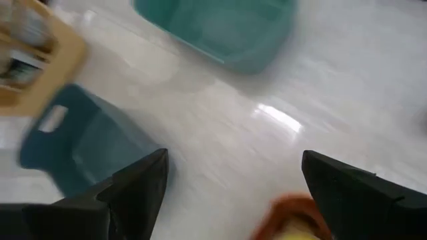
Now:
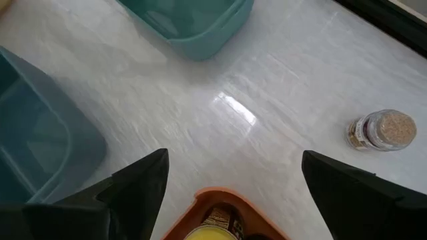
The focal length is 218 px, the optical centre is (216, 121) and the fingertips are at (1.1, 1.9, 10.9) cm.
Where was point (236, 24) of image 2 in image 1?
[281, 34]
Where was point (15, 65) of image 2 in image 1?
[94, 99]
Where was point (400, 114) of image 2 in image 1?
out of view
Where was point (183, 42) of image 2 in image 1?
[235, 59]
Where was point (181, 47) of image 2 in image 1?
[234, 64]
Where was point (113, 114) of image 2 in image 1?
[176, 136]
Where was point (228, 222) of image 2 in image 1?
[307, 230]
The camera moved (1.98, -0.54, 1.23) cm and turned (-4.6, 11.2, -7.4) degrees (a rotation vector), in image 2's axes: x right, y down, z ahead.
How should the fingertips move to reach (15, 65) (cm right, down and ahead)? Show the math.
Match in image 1: (94, 99)
Lens distortion: small, but there's too little parallax to triangulate reliably
Depth by eye ≈ 22.8 cm
Right of the camera ≈ -21.4 cm
Down from the camera ≈ -6.0 cm
From the fingertips = (right, down, depth) − fingertips = (-21.4, -6.0, 22.8) − (1.1, 1.9, 10.9) = (-22.5, -7.9, 11.9) cm
Between the fingers? no
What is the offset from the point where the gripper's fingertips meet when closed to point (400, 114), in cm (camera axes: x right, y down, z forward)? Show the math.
Match in image 1: out of view, so can't triangulate
Depth by eye ≈ 20.0 cm
Right of the camera ≈ 17.2 cm
Down from the camera ≈ -0.7 cm
From the fingertips = (right, down, depth) − fingertips = (17.2, -0.7, 20.0) − (1.1, 1.9, 10.9) = (16.1, -2.6, 9.1) cm
Between the fingers? no
